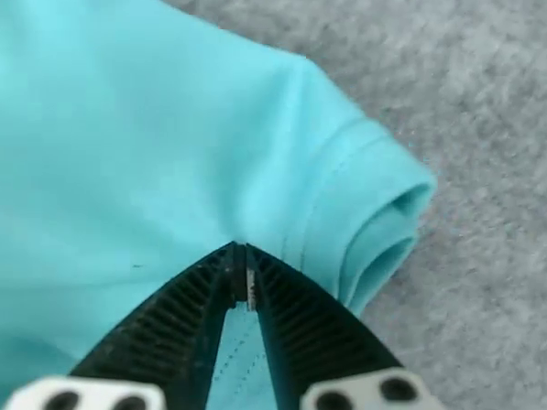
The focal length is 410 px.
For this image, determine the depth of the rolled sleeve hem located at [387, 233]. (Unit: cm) Depth: 12.4 cm.
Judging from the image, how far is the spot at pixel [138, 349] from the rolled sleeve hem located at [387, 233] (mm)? About 75 mm apart.
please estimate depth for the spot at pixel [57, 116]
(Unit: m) That's 0.124 m.
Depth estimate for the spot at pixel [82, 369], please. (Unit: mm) Close to 83 mm.
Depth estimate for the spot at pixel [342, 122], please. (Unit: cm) That's 12.2 cm.
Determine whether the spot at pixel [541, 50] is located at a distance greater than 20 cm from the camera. no
